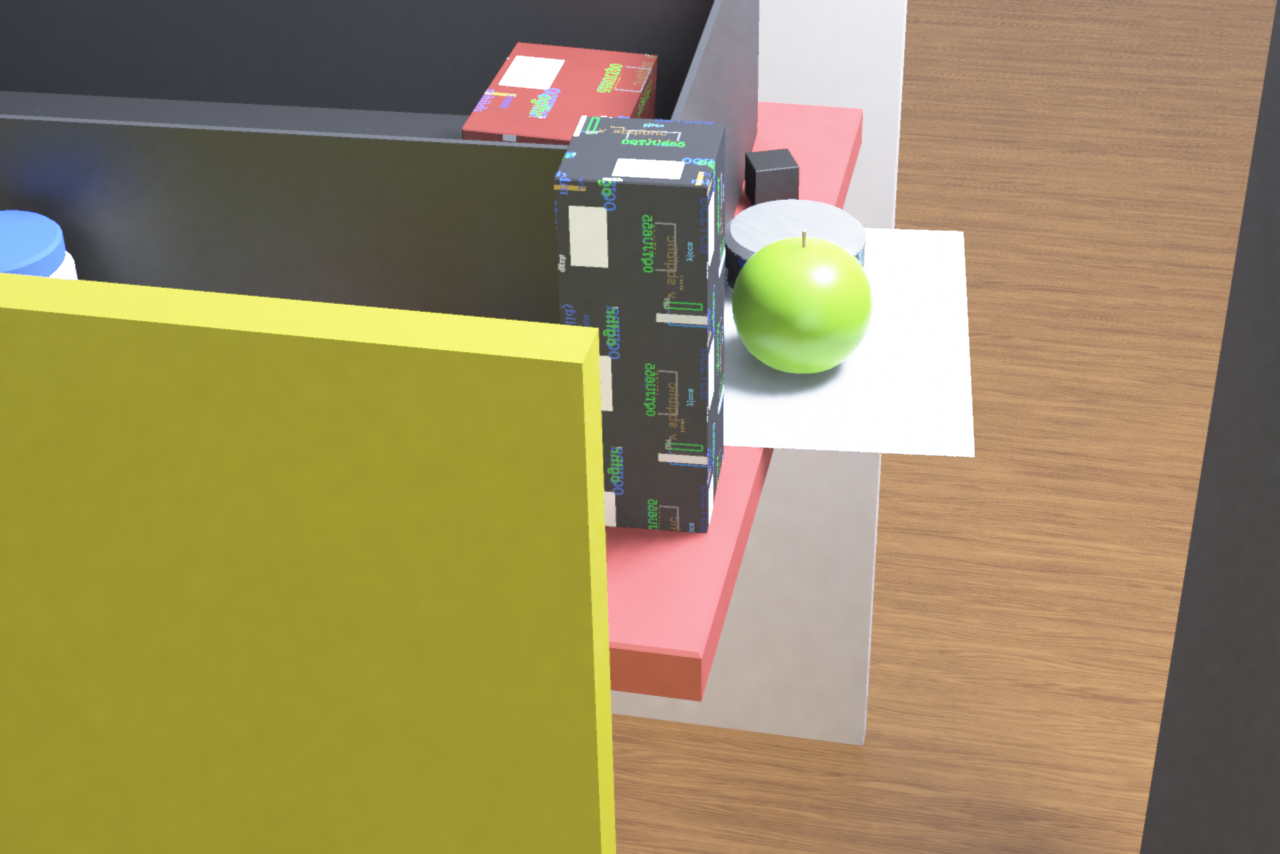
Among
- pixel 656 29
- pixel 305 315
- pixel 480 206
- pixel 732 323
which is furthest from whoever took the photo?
pixel 656 29

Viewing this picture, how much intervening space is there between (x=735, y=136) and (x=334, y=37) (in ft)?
1.06

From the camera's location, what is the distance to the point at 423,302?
1049 mm

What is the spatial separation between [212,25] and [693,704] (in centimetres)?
89.1

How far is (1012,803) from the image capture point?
1.93 metres

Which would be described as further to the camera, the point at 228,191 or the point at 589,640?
the point at 228,191

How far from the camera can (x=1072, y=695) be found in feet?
6.75

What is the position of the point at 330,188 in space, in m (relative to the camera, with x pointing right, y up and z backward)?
(-0.157, 0.121, -1.021)

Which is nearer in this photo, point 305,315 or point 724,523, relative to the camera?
point 305,315

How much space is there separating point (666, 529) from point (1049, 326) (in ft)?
5.80

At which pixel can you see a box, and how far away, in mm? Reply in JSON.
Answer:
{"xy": [650, 307], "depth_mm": 939}

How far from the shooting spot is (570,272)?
93.5 cm

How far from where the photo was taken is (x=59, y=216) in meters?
1.06

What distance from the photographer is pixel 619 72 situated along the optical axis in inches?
51.12

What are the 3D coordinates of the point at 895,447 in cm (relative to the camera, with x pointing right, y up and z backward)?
(13.5, -1.1, -106.7)

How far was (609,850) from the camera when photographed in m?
0.69

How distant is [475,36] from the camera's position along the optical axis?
139.4 cm

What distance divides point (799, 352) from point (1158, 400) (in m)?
1.54
